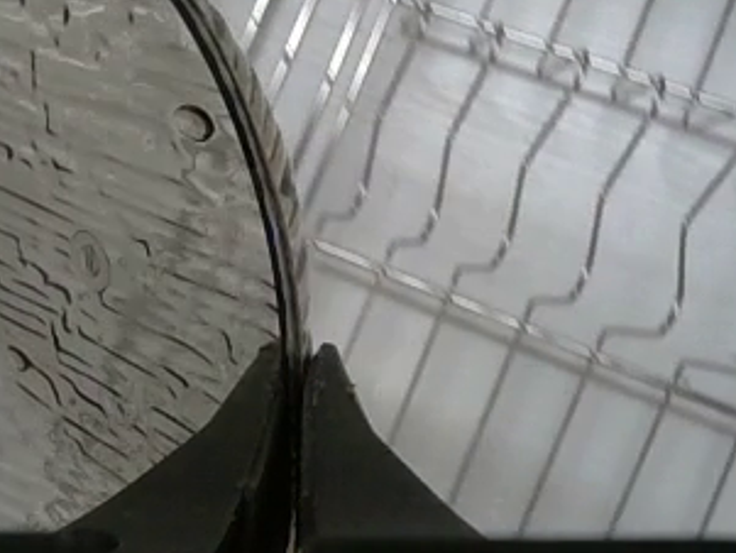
What's the distance from my viewpoint to the spot at pixel (446,524)? Give it in cm. Reply in plain English.
It's 8.0 centimetres away.
Find the depth of the spot at pixel (79,226). Give it in cm. Reply in plain English.
Somewhere near 18.4 centimetres.
Distance of the spot at pixel (448,116) relative to the spot at pixel (79,226)? Give it in cm. Reply in plain English.
They're about 25.4 centimetres apart.
In this photo, does the spot at pixel (448,241) lie less than 20 centimetres from the point the shot was taken from? True or false?
false
Which lies at the greater depth: the spot at pixel (140,47) or the spot at pixel (698,461)? Reply in plain English.
Probably the spot at pixel (698,461).
